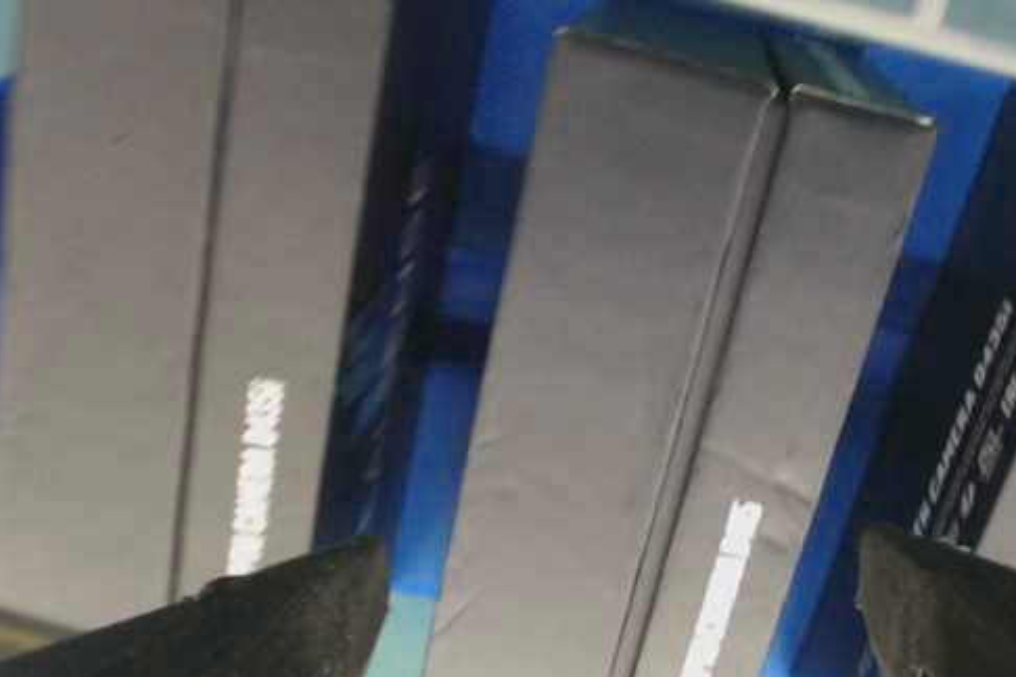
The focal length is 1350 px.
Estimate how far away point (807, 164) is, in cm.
18.7
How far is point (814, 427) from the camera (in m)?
0.203
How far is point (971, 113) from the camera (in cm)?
26.6
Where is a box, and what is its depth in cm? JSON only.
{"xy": [661, 115], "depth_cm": 18.5}
